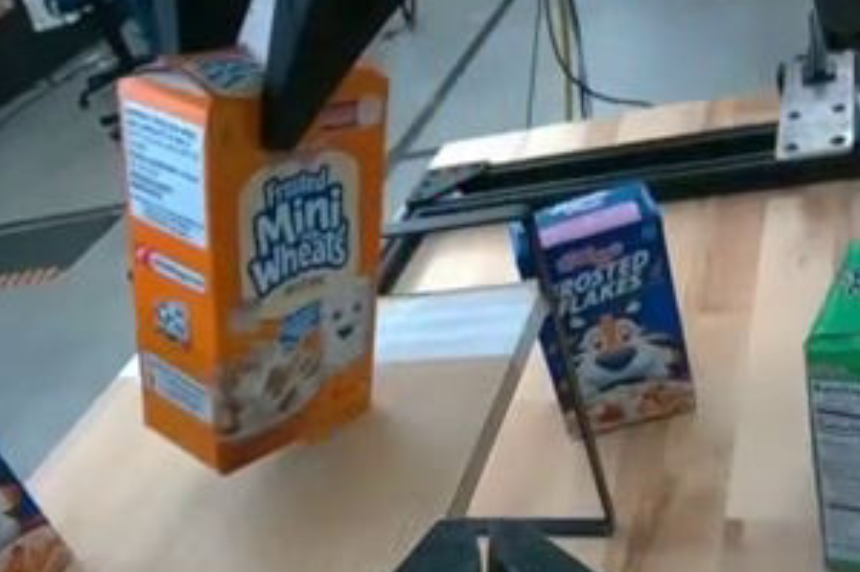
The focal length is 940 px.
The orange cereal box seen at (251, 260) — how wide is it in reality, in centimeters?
I'd say 8.2 cm.
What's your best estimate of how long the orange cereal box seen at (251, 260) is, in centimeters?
I'd put the orange cereal box seen at (251, 260) at 12.7 cm.
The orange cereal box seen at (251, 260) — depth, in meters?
0.279 m, roughly.
